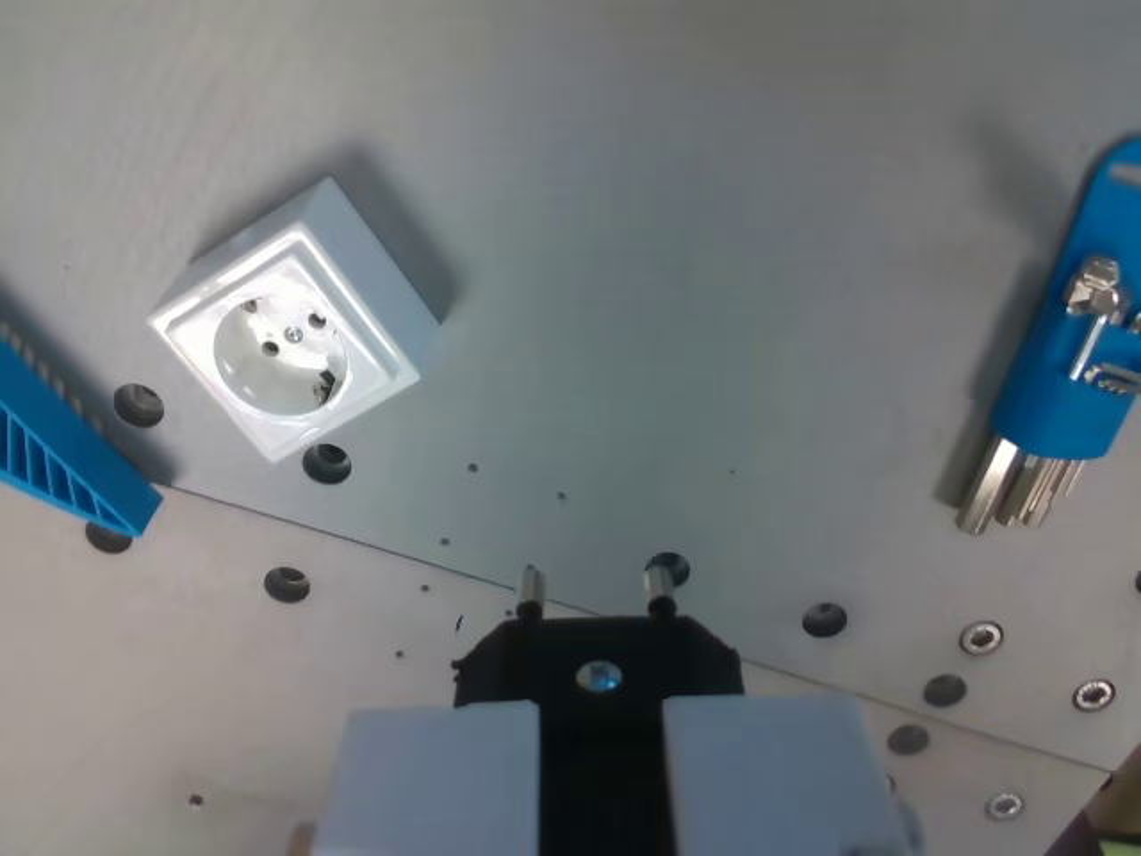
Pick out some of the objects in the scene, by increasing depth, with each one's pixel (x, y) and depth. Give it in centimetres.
white power socket: [300, 323], 35.0 cm
blue plastic holder: [49, 453], 37.2 cm
blue hex key set: [1074, 380], 37.3 cm
blue plastic holder: [1047, 412], 38.0 cm

